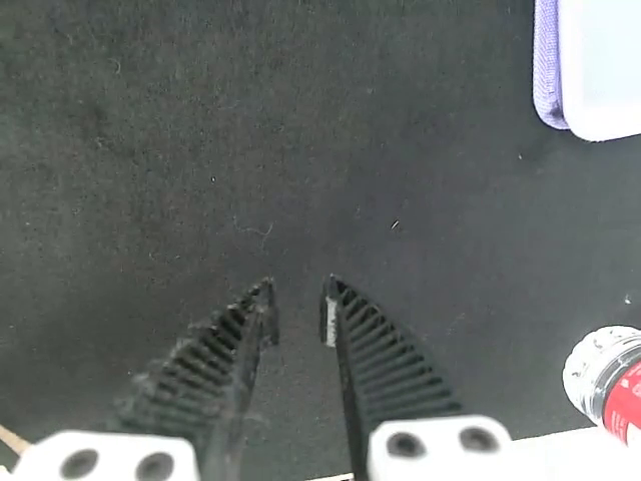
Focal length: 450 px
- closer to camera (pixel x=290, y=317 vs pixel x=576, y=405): pixel x=290, y=317
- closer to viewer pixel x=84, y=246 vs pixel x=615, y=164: pixel x=84, y=246
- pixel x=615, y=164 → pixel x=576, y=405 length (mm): 150
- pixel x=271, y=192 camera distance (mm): 216
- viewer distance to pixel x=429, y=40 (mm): 211
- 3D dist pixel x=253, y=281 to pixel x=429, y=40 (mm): 141
